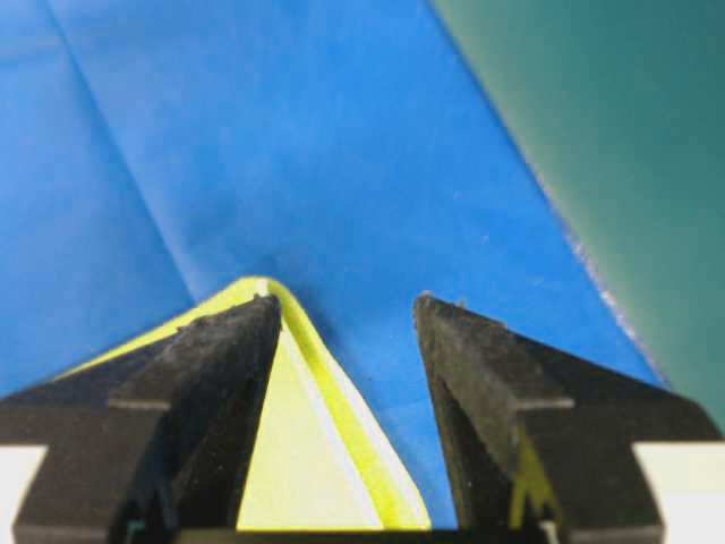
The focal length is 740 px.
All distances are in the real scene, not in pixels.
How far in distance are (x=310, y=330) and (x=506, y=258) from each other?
9.4cm

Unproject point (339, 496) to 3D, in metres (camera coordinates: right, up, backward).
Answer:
(-0.007, -0.082, -0.280)

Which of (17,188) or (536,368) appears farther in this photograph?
(17,188)

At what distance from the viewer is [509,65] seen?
361mm

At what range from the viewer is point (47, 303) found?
0.991 ft

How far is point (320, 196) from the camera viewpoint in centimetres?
32.8

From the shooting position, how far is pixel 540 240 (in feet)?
1.085

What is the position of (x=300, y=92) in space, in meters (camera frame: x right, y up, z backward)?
(-0.027, 0.089, -0.344)

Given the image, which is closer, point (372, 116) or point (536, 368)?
point (536, 368)

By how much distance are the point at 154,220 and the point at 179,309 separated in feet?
0.139

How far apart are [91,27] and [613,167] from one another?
0.254 metres

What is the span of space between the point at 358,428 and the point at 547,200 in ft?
0.452

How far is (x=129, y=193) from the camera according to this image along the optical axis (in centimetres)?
32.0

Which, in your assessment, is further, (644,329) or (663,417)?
(644,329)

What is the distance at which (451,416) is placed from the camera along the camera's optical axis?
13.9cm

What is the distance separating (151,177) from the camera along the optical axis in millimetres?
324

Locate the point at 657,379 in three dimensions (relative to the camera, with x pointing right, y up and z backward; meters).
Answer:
(0.127, -0.041, -0.313)

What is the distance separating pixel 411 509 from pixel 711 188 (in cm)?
21.0

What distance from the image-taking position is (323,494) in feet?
0.919

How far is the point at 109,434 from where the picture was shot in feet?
0.255

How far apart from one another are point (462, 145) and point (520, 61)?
0.189 feet
